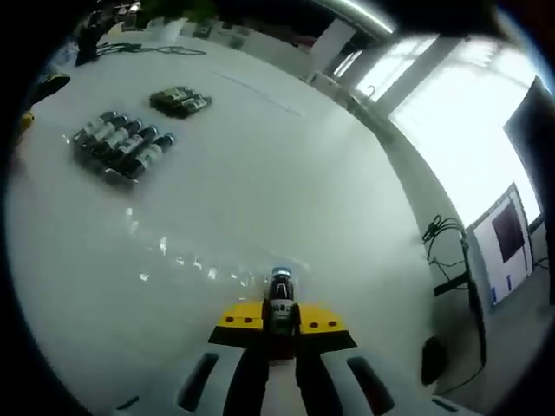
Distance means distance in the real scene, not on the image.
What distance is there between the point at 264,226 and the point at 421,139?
1.515m

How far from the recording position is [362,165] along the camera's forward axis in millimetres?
426

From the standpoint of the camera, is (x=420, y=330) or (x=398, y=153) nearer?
(x=420, y=330)

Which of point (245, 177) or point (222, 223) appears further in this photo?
point (245, 177)

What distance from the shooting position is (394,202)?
16.48 inches

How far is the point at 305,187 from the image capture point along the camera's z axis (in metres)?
0.235

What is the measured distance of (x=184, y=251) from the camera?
0.377 feet

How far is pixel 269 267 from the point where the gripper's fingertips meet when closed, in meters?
0.033

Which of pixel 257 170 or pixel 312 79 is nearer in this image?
pixel 257 170

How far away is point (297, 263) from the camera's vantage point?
163 mm

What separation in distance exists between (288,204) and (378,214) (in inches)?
8.18

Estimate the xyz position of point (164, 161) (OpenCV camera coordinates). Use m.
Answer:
(-0.118, -0.050, 0.143)

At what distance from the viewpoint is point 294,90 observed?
53.9 centimetres

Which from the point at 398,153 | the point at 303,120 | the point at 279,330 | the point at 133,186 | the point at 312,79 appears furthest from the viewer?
the point at 312,79

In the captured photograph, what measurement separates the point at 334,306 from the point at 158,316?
149 millimetres

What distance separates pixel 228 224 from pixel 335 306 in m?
0.125

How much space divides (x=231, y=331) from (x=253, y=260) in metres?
0.075

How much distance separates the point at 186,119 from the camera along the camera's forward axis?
7.51 inches

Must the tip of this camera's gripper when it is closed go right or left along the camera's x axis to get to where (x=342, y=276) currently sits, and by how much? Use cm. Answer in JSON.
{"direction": "right", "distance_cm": 4.8}

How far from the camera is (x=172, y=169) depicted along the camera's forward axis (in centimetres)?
14.4

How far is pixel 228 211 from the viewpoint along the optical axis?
0.507 feet

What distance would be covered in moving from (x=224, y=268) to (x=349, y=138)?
1.761 feet

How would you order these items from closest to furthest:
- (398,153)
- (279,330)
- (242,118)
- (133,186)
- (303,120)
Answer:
(279,330) → (133,186) → (242,118) → (303,120) → (398,153)

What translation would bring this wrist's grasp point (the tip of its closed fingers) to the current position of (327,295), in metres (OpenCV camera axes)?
(0.027, 0.023, 0.032)

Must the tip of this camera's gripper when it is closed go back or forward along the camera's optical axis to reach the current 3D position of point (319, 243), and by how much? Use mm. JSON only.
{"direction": "forward", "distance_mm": 65}

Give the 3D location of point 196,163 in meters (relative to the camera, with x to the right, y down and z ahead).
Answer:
(-0.091, -0.050, 0.163)

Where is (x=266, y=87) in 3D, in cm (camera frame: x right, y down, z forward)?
(-5.5, -34.2, 41.3)
